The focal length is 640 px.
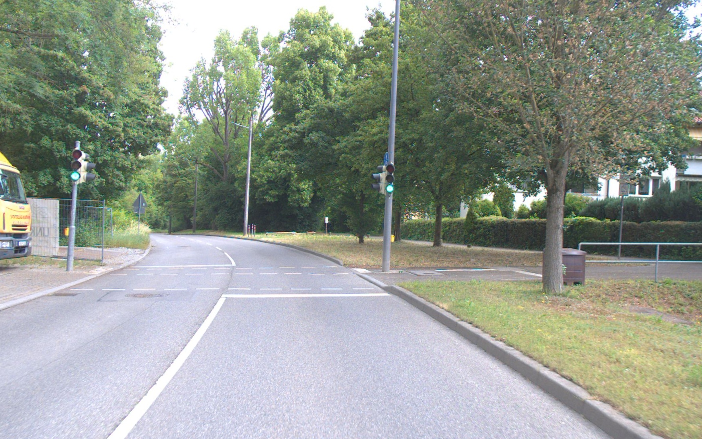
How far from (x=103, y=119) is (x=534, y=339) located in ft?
85.7

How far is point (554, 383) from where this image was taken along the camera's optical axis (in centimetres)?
594

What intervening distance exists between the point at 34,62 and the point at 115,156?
12.2 metres

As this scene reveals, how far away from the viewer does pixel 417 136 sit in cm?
2452

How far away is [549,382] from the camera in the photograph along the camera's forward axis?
19.9 feet

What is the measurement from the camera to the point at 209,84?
67.3 metres

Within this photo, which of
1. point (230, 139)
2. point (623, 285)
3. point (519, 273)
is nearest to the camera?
point (623, 285)

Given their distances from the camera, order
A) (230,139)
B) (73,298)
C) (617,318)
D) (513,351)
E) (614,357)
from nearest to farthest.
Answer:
(614,357) < (513,351) < (617,318) < (73,298) < (230,139)

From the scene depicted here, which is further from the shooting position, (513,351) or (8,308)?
(8,308)

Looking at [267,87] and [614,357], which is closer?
[614,357]

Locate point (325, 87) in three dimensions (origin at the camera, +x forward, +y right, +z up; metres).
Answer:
(60.27, -2.39, 11.75)

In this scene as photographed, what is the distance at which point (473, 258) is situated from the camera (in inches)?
896

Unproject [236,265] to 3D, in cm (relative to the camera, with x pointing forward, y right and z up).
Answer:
(2206, -391, -150)

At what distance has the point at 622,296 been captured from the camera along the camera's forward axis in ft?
46.7

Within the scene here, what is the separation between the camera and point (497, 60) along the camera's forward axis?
35.1 feet

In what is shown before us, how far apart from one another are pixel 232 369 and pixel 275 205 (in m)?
56.0

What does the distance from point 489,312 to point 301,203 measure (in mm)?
48659

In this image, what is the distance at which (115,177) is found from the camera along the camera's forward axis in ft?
98.5

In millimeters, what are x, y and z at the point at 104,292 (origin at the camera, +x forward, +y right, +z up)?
(13709, -5252, -1478)

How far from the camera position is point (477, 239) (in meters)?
38.4

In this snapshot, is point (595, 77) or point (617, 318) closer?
point (617, 318)

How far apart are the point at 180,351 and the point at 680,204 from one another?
24.6m

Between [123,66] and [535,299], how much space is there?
1486 cm
